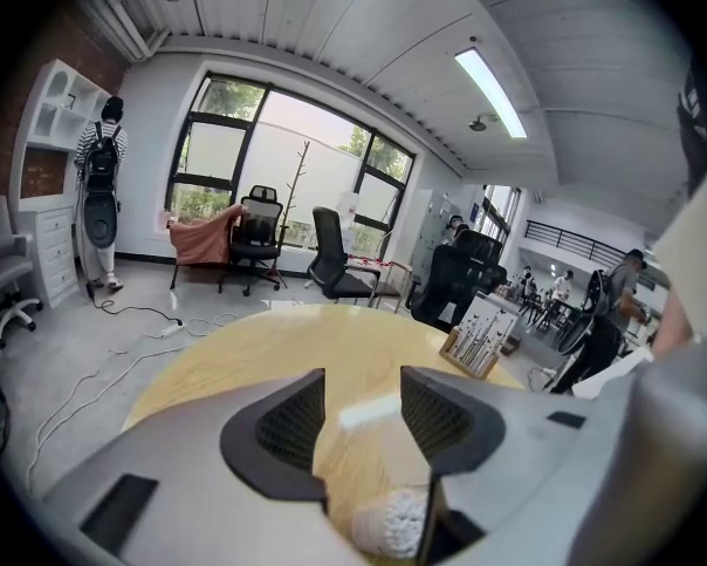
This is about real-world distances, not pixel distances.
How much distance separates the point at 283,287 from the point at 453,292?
181.1 cm

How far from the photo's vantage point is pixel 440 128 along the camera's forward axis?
2.142m

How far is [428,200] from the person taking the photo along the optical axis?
2.549 m

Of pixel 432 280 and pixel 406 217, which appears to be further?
pixel 406 217

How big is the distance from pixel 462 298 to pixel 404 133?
2843mm

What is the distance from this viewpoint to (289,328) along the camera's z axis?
290mm

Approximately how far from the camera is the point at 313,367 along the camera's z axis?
227 mm

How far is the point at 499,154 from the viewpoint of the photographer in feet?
6.678

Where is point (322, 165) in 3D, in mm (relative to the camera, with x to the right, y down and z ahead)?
(-472, -1736, 2335)

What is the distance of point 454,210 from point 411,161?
1.250 metres

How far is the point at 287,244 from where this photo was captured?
2.576 m

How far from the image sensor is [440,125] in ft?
6.835

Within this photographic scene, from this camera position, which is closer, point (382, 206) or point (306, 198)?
point (306, 198)

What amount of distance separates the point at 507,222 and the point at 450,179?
422.5cm

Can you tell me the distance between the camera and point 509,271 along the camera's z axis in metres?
5.273

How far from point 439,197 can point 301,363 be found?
3206 mm

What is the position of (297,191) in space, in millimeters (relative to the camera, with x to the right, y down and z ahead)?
(-809, -1315, 2340)

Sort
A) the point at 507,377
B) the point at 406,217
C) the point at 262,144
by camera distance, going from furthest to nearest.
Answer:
the point at 406,217
the point at 262,144
the point at 507,377

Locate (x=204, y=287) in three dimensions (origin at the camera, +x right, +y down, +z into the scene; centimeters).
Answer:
(-154.6, 4.9, 154.0)

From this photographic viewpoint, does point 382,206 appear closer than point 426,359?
No

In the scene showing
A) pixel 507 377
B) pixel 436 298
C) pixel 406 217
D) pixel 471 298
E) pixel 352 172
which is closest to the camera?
pixel 507 377

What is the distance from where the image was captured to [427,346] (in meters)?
0.345

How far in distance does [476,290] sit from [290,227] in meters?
2.450
